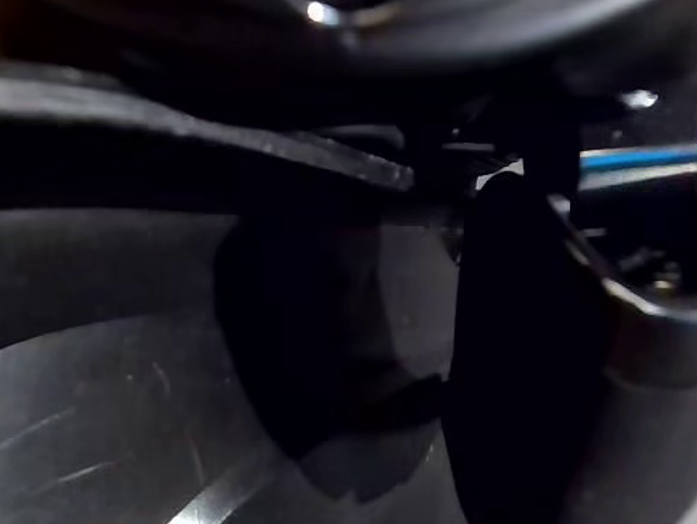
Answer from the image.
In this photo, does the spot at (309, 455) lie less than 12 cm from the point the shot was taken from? yes
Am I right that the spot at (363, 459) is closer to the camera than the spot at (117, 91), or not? no
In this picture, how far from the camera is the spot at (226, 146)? ~4.9 cm
